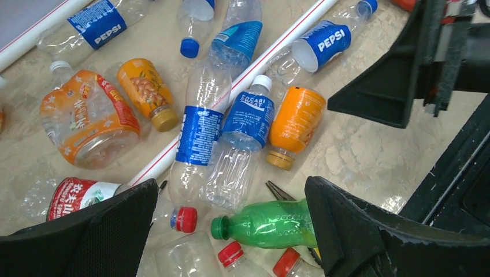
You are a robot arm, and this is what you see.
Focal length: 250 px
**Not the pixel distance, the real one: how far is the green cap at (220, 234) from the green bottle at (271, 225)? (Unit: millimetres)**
around 75 mm

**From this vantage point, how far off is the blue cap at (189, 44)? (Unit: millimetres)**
around 413 mm

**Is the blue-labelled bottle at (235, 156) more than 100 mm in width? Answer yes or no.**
no

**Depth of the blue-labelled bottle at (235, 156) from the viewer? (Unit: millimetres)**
around 329 mm

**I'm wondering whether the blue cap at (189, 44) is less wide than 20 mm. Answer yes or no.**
no

